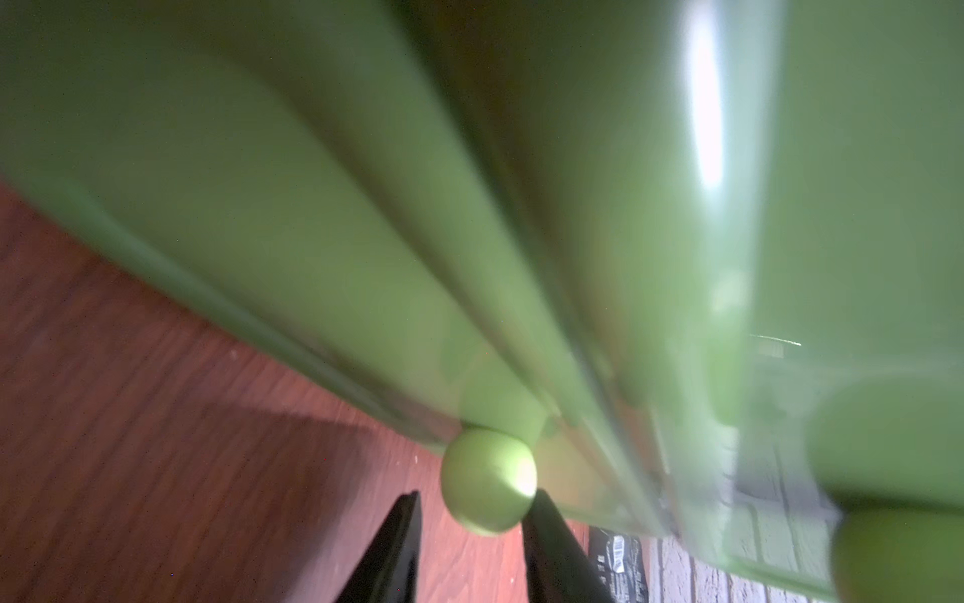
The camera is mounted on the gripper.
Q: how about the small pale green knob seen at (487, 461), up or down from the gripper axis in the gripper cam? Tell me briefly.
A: Up from the camera's view.
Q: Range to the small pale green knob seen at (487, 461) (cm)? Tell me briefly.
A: Looks like 7.8 centimetres.
